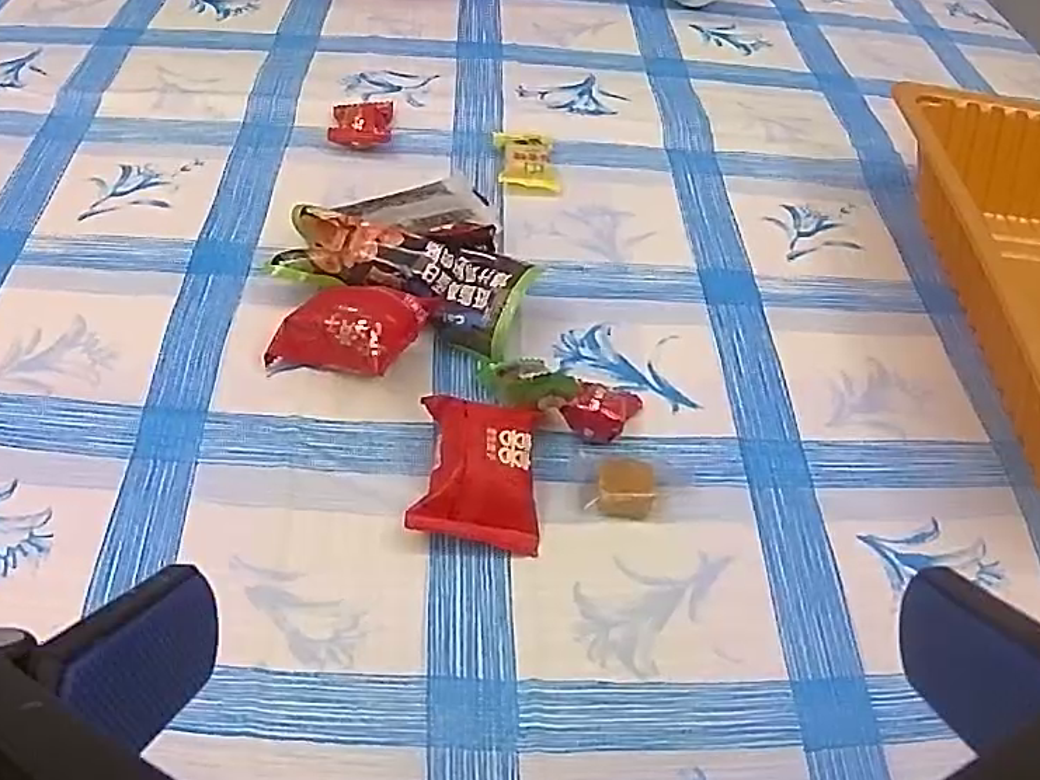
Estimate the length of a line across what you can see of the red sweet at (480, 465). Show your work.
Actual span ≈ 4.9 cm
Edges: (470, 539), (490, 405)
Apparent span = √((490 − 470)² + (539 − 405)²) = 135 px
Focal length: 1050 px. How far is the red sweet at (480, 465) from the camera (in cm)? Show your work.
Distance = focal length × actual span ÷ apparent span = 1050 × 4.9 ÷ 135 = 38.1 cm
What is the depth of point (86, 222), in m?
0.471
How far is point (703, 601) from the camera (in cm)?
35.2
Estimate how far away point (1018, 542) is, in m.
0.385
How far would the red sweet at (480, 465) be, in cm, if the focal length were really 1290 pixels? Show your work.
Distance = focal length × actual span ÷ apparent span = 1290 × 4.9 ÷ 135 = 46.8 cm
